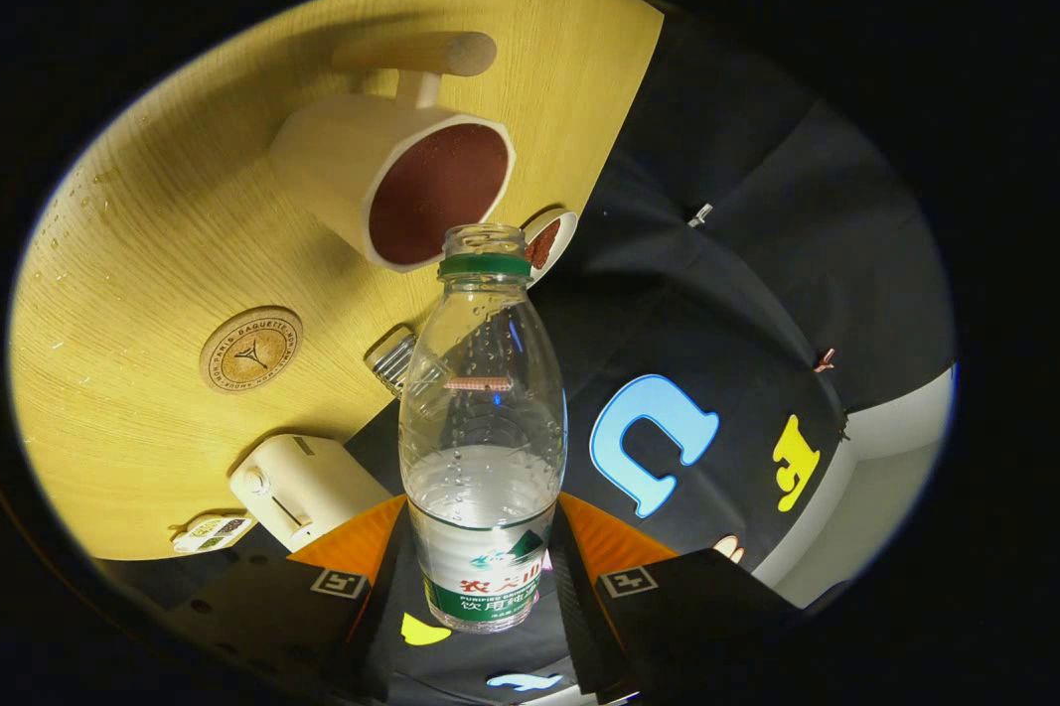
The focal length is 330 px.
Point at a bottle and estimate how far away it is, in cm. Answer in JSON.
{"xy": [482, 428], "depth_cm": 9.6}
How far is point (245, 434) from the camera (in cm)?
28.2
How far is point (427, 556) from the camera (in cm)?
10.5
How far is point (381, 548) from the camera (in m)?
0.090
